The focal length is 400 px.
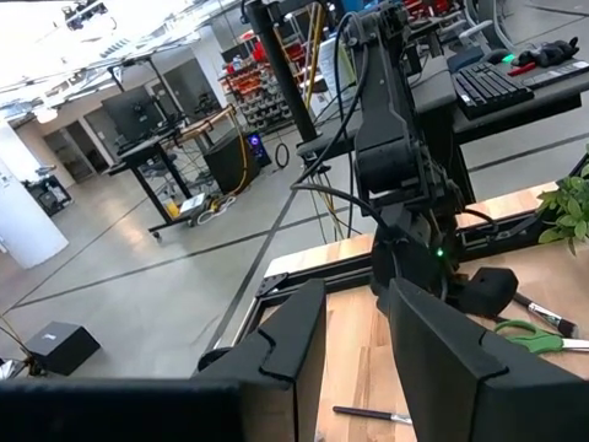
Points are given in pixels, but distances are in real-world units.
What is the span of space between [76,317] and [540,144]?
4031mm

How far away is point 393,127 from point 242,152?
15.044 feet

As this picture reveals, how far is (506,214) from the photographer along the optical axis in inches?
26.59

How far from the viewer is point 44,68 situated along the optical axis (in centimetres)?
531.6

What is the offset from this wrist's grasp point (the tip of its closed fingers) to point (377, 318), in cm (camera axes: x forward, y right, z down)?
(50.4, 11.2, 13.2)

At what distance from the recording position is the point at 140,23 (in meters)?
5.484

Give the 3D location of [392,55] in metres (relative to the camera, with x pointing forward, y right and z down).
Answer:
(0.525, 0.131, -0.221)

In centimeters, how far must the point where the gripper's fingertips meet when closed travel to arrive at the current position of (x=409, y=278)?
29.3

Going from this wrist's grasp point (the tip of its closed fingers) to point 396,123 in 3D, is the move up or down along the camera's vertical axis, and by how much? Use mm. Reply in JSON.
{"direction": "up", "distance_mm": 126}

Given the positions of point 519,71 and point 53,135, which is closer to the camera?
point 519,71

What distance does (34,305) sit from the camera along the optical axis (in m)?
4.435

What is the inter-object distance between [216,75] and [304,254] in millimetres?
5497

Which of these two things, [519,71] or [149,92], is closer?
[519,71]

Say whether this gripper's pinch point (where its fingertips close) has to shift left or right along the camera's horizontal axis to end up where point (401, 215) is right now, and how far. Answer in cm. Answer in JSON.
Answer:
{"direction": "right", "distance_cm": 8.9}

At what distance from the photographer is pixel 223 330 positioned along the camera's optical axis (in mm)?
2479

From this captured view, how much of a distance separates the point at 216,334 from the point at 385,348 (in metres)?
2.080

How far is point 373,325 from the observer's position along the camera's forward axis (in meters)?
0.604

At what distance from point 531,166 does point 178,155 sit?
437.1 cm

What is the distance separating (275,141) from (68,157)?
3014 mm

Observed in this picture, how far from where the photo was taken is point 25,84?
5287 millimetres

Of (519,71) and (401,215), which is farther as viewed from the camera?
(519,71)

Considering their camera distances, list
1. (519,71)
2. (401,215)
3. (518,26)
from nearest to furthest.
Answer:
(401,215)
(519,71)
(518,26)

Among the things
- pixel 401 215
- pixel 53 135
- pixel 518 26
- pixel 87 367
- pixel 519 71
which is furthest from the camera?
pixel 53 135

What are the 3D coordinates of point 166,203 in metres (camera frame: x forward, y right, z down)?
(4.919, -1.536, -0.214)

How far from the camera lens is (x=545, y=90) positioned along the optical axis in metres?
0.929

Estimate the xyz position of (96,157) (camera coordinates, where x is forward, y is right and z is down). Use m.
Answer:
(6.063, -2.908, -0.931)

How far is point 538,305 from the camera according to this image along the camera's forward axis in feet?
1.590
